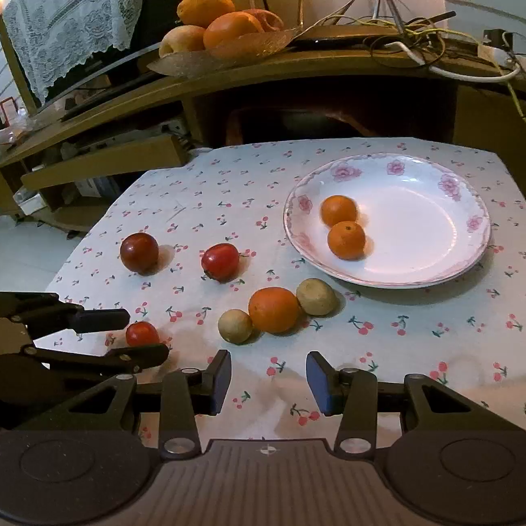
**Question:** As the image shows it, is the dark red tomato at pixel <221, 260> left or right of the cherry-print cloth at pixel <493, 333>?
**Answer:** Left

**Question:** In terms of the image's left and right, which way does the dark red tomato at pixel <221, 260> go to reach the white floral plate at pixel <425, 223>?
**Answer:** Right

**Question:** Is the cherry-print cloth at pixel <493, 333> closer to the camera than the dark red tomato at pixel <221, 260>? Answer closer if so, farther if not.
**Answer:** Closer

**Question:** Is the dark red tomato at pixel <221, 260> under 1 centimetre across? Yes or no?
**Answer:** No

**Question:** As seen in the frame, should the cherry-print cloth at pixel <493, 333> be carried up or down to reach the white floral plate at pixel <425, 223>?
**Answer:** Up

